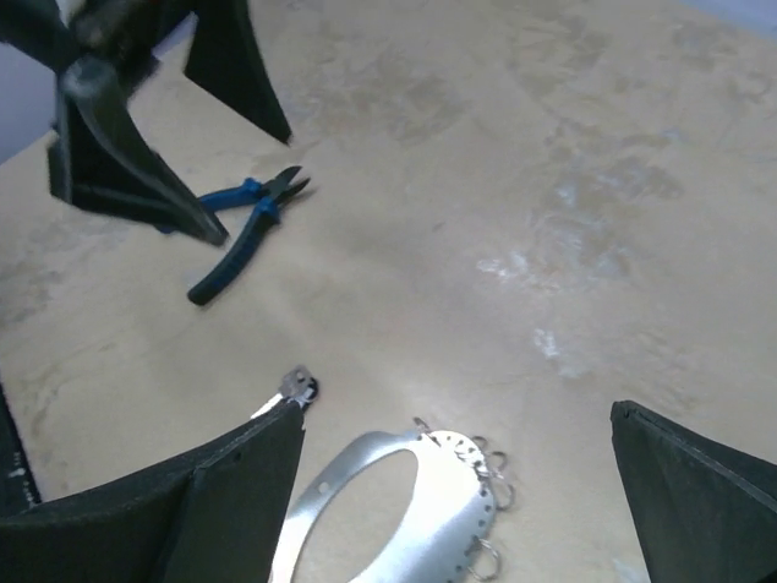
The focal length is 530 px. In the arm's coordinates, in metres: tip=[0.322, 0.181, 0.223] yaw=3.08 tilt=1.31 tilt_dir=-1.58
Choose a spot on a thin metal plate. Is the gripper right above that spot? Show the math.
Thin metal plate: at (426, 556)
Going straight down, the gripper lands at: (527, 499)
Offset right in the picture ~ -0.064 m
Offset up in the picture ~ -0.033 m
Picture right, in the arm's axes = (cos(yaw), sin(yaw)) = (cos(3.08), sin(3.08)) = (-0.998, 0.062)
Picture up, in the arm's axes = (-sin(yaw), cos(yaw)) = (-0.062, -0.998)
Move = offset right * picture right + offset up * picture up = -0.064 * (-0.998, 0.062) + (-0.033) * (-0.062, -0.998) = (0.066, 0.029) m
Target = tip + move = (0.322, 0.181) + (0.066, 0.029) = (0.388, 0.210) m
Length of the move = sqrt(0.066**2 + 0.029**2) = 0.072 m
Lined up (within 0.02 m)? 0.072 >= 0.02, so no
